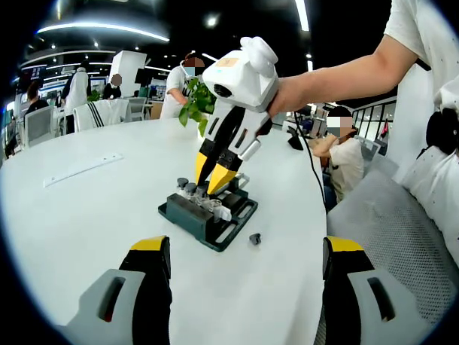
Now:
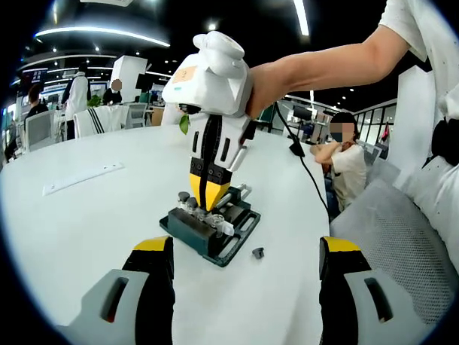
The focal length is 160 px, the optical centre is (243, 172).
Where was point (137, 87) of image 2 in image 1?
[136, 81]
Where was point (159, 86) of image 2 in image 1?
[158, 81]
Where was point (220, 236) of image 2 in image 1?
[218, 221]
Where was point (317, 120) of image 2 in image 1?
[316, 115]
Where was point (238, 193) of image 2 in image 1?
[236, 181]
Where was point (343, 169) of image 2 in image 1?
[341, 161]
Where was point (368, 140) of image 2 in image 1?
[367, 136]
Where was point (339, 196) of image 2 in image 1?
[337, 189]
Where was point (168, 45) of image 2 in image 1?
[168, 40]
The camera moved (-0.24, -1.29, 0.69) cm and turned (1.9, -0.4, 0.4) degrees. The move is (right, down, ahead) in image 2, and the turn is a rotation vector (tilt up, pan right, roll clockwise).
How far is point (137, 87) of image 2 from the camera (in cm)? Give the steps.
Same point in image 1: (136, 81)
Lens distortion: too large to triangulate
Depth ≈ 285.0 cm
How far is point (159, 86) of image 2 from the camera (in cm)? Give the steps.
Same point in image 1: (158, 81)
Lens distortion: too large to triangulate
Depth ≈ 488.8 cm
